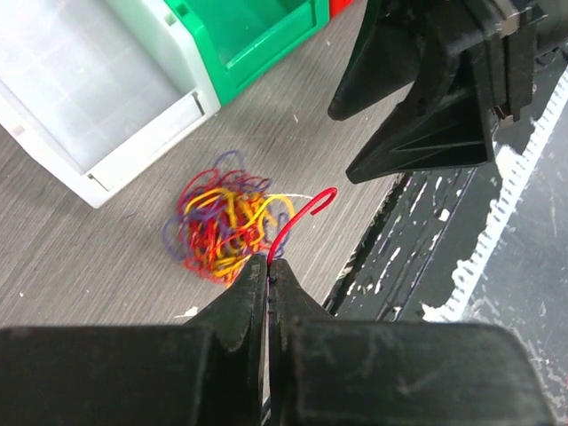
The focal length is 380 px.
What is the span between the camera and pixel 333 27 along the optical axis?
0.358 m

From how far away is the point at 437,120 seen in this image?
199mm

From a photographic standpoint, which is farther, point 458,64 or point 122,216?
point 122,216

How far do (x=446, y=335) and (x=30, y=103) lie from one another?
33.0cm

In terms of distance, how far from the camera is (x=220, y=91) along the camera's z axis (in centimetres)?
28.4

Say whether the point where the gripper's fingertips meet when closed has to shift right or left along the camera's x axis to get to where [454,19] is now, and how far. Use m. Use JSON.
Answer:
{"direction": "right", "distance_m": 0.071}

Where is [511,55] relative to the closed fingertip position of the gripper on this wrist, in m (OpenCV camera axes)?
(0.102, -0.084, 0.012)

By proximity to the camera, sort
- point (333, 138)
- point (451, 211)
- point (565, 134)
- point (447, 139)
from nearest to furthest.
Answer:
point (447, 139)
point (333, 138)
point (451, 211)
point (565, 134)

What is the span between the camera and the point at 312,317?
8.5cm

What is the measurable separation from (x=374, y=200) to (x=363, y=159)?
0.153 metres

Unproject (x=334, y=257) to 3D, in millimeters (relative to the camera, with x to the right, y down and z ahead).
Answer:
(46, 42, 359)

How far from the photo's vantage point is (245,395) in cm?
5.8

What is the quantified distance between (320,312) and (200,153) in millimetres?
253

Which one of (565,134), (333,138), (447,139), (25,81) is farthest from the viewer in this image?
(565,134)

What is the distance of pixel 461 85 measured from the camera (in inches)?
6.75

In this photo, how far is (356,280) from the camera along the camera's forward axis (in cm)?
36.6

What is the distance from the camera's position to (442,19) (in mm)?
147

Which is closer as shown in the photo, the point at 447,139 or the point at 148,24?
the point at 447,139

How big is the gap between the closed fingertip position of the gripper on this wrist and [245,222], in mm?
167

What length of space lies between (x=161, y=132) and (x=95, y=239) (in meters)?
0.101

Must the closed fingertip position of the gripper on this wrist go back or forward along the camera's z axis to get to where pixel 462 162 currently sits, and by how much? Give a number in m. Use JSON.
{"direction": "forward", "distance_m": 0.072}

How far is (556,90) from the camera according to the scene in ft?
1.449

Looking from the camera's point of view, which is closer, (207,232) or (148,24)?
(148,24)

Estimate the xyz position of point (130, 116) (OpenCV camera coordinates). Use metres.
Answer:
(-0.123, -0.077, 0.300)

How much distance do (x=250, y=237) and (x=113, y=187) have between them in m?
0.112

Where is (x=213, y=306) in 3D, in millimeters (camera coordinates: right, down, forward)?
(-17, 23, 92)

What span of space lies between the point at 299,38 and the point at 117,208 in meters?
0.200
